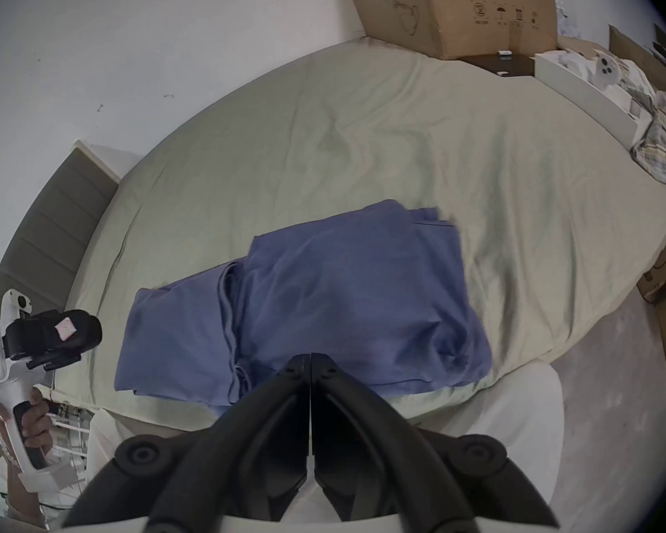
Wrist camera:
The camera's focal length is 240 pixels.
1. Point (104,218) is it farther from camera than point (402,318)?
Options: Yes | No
Yes
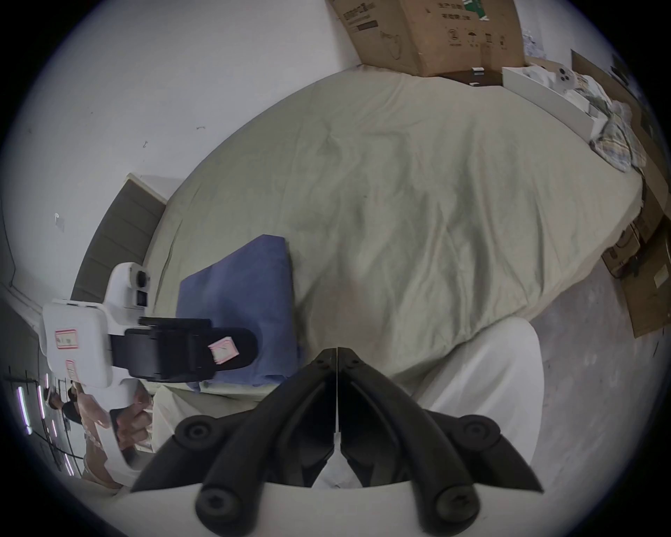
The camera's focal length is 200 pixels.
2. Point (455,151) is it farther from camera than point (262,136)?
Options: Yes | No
No
